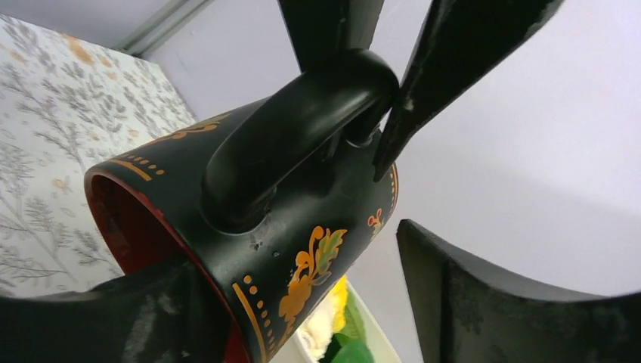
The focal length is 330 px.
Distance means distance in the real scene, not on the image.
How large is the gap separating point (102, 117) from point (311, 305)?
1.273 feet

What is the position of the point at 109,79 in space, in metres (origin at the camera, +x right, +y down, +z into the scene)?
(-0.294, -0.144, 0.443)

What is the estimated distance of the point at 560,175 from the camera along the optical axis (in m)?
0.556

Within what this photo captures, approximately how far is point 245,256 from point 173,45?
24.61 inches

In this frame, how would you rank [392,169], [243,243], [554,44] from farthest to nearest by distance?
1. [554,44]
2. [392,169]
3. [243,243]

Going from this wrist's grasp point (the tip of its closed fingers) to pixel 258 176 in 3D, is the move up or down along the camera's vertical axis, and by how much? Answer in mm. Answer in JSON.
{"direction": "up", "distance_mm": 20}

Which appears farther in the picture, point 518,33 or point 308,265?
point 308,265

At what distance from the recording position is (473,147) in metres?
0.567

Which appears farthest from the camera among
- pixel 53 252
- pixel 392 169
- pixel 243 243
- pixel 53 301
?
pixel 53 252

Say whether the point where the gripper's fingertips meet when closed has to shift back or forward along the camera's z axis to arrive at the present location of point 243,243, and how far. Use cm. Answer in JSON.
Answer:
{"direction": "back", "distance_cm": 4.8}

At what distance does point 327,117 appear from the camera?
0.079m

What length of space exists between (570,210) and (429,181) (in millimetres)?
246

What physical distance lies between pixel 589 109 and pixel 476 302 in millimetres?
628

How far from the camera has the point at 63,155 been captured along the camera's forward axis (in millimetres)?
310

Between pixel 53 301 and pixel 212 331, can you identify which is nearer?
pixel 53 301

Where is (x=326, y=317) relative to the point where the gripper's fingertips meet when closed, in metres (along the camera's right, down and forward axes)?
(0.004, 0.145, 0.253)

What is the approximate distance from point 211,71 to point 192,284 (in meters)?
0.589

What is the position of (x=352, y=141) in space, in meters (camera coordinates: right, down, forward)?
(0.011, -0.017, 0.127)

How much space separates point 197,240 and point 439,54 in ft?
0.267

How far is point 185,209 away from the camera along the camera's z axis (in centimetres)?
9.5

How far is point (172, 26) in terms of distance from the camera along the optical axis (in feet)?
1.905

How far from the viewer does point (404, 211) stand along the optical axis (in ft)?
1.975

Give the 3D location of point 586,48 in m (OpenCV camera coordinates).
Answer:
(0.419, -0.218, 0.516)

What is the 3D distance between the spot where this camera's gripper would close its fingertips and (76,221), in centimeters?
25.5

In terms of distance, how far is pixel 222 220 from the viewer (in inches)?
3.67

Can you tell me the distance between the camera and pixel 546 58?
1.727 feet

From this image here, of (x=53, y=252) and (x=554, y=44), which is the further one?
(x=554, y=44)
